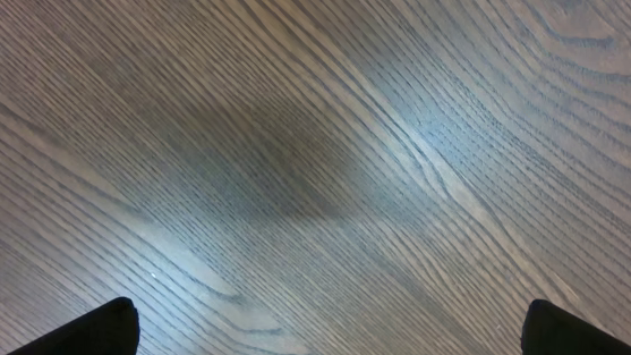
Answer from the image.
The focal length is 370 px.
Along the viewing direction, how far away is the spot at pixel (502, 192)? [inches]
9.4 in.
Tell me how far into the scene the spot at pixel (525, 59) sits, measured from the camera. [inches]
8.7 in.
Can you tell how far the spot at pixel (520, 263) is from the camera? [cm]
24.8 cm.
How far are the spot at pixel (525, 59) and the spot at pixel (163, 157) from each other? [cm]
23.1 cm.
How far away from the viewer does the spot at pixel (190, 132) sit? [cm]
23.2 cm.
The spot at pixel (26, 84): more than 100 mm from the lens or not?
Yes.
